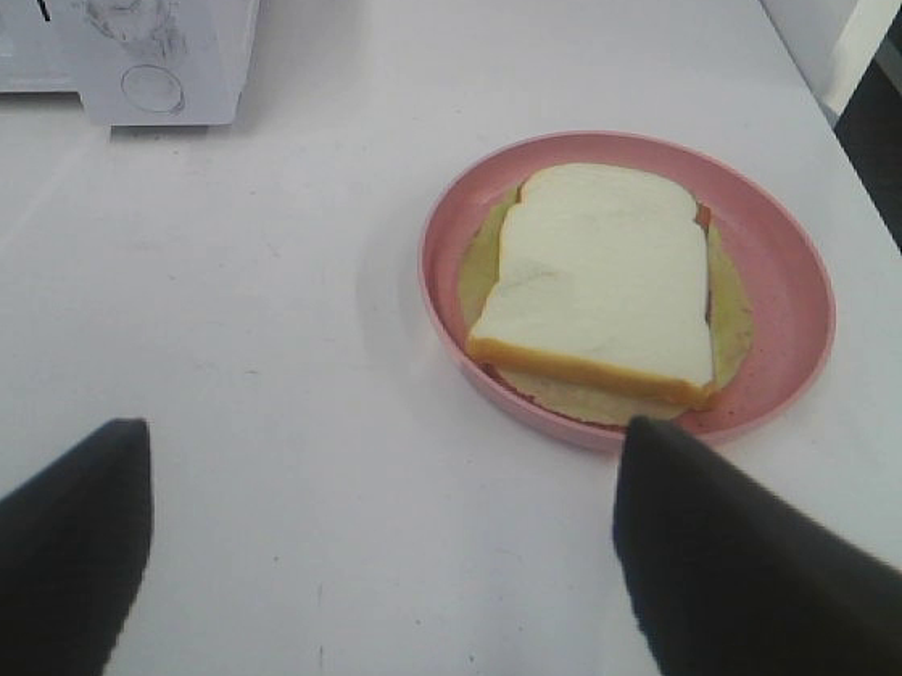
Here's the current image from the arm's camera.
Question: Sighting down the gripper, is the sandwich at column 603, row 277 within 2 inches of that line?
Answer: no

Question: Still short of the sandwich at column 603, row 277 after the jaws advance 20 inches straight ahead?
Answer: no

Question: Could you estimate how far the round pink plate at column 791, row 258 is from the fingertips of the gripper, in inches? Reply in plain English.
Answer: Measured at the fingertips, my distance to the round pink plate at column 791, row 258 is 15.2 inches.

